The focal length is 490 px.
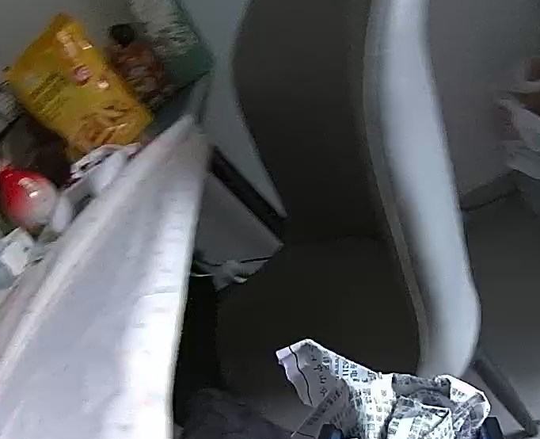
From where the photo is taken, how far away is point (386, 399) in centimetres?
10.9

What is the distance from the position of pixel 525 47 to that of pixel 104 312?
106.5 centimetres

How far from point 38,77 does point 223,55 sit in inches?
15.83

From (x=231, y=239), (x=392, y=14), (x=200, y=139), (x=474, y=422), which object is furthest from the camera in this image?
(x=231, y=239)

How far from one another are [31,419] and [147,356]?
141mm

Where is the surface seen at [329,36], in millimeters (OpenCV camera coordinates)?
(61, -226, 569)

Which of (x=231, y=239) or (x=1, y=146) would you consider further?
(x=231, y=239)

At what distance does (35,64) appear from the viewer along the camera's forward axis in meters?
0.82

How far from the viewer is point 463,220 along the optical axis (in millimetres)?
1262

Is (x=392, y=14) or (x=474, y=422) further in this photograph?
(x=392, y=14)

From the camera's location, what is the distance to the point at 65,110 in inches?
33.67

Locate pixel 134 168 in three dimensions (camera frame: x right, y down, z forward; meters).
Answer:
(-0.169, -0.066, 0.583)

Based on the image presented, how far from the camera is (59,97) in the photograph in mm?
845

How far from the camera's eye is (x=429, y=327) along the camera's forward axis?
46.8 cm

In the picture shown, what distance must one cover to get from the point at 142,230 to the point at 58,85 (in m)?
0.53

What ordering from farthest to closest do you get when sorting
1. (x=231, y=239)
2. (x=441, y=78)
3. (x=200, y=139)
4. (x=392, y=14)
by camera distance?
(x=231, y=239), (x=441, y=78), (x=200, y=139), (x=392, y=14)

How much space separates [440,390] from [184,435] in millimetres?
496

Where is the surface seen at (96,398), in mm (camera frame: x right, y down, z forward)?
(-124, 112, 302)

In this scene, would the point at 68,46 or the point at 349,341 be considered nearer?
the point at 349,341

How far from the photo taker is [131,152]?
2.352 ft

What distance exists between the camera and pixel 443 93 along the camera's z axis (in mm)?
1081

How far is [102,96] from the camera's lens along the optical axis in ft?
2.79

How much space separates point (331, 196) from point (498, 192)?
715mm
